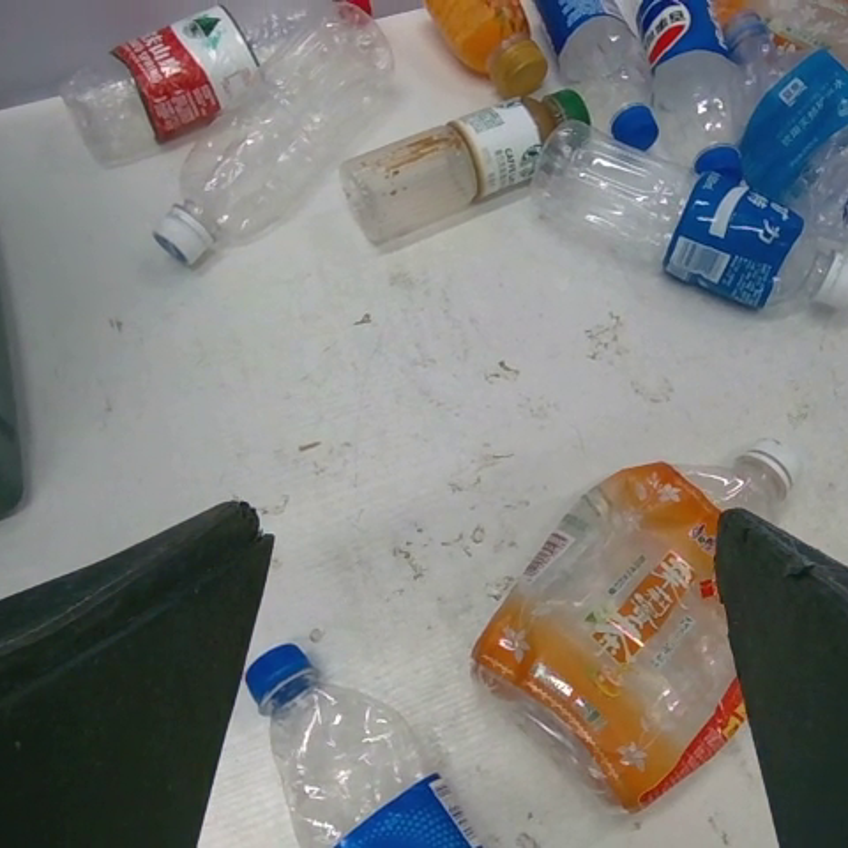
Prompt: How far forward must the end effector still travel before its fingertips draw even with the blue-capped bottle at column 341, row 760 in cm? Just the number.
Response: 2

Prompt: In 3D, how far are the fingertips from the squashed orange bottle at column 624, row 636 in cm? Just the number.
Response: 21

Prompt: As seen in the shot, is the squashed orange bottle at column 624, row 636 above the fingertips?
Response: no

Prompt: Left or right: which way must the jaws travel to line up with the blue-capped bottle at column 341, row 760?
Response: left

